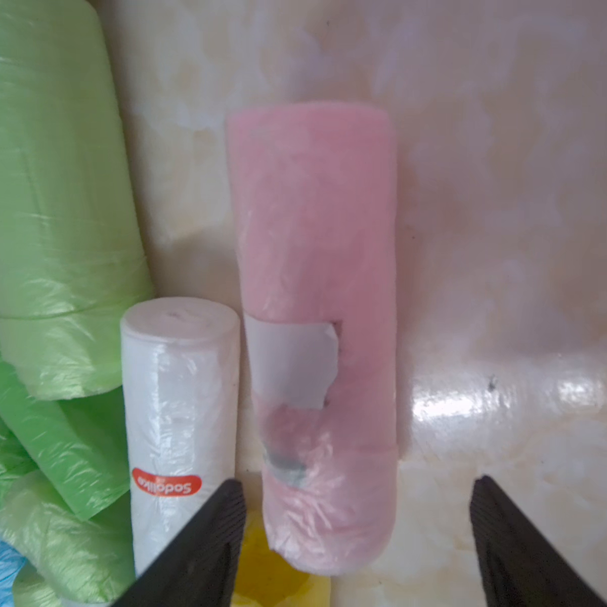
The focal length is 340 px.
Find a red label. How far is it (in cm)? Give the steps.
Position in the image: (158, 485)
Edge pixels: (134, 480), (200, 488)
Size in the image = sqrt((200 - 134)^2 + (488 - 480)^2) = 66 px
True size ≈ 2.6 cm
Distance from the camera = focal length * true size / size in the image = 340 * 2.6 / 66 = 13.4 cm
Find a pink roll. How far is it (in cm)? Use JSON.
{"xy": [303, 357], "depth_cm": 8.9}
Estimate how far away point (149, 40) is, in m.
0.133
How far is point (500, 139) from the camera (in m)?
0.109
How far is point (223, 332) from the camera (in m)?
0.130
